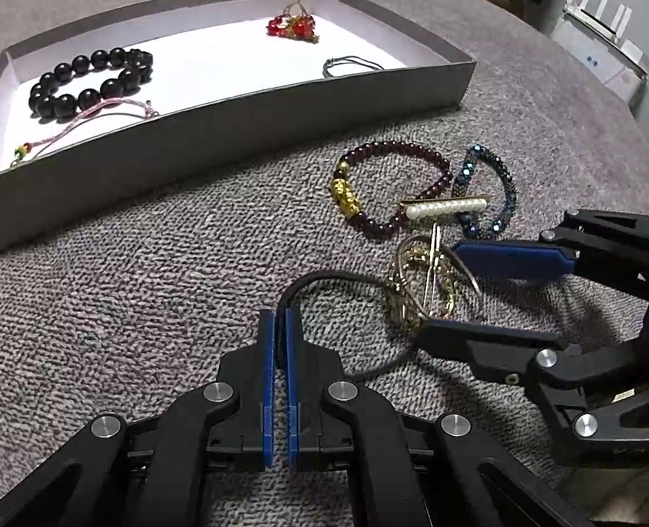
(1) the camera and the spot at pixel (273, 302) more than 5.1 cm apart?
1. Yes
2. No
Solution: 1
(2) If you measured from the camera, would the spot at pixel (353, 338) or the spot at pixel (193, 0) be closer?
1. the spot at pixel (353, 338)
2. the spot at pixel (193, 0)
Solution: 1
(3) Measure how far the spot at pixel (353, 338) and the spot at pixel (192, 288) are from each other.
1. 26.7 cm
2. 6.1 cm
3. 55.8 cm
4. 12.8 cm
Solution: 2
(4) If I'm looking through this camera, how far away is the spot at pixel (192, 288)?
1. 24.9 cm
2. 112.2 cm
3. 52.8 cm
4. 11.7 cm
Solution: 4
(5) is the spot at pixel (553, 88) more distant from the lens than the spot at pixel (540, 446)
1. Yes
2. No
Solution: 1
